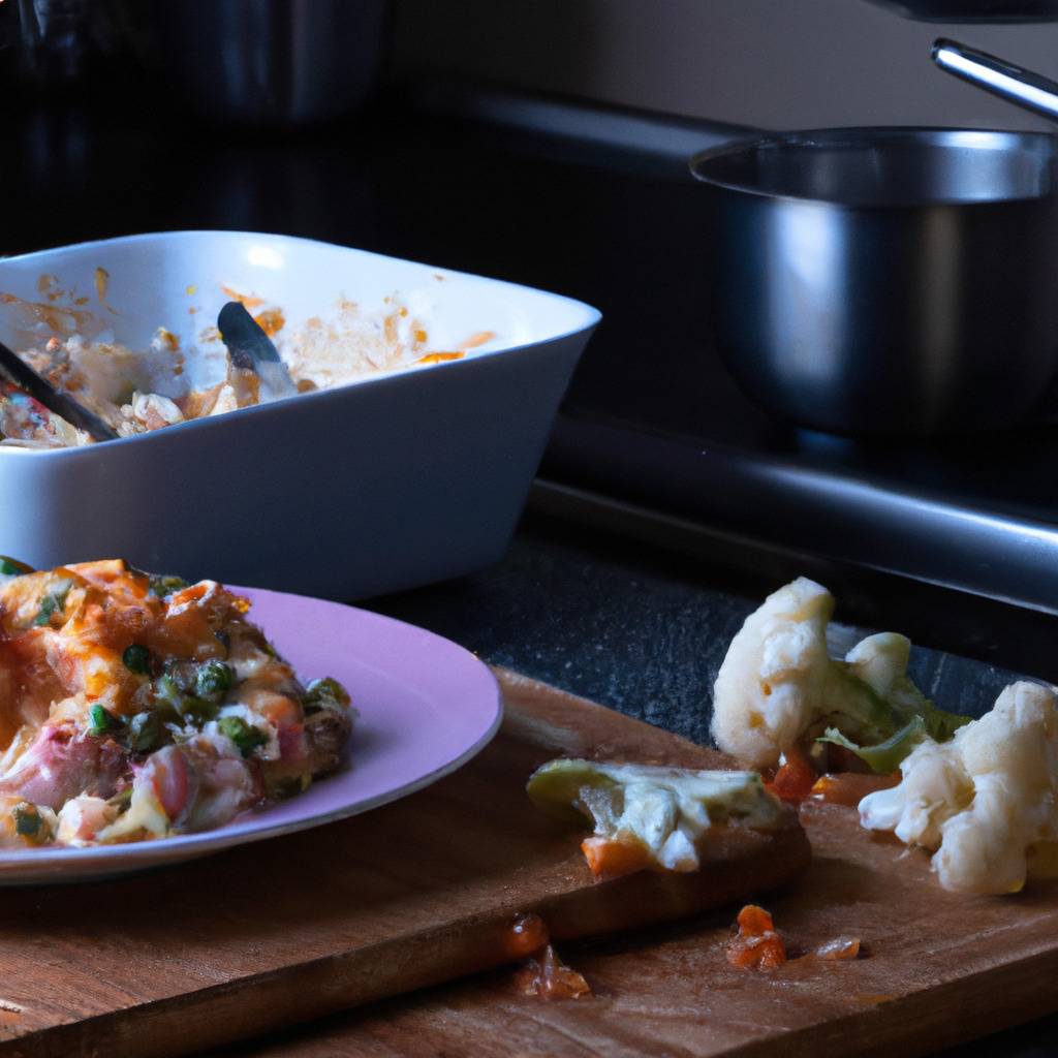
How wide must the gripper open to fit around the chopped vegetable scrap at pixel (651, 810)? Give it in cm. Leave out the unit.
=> 2.9
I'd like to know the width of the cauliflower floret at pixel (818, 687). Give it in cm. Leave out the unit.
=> 5.5
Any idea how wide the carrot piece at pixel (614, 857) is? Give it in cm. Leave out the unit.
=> 1.1
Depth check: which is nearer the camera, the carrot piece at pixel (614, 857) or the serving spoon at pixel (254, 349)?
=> carrot piece
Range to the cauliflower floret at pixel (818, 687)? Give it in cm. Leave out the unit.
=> 93.6
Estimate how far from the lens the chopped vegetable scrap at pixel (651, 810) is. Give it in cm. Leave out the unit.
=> 86.6
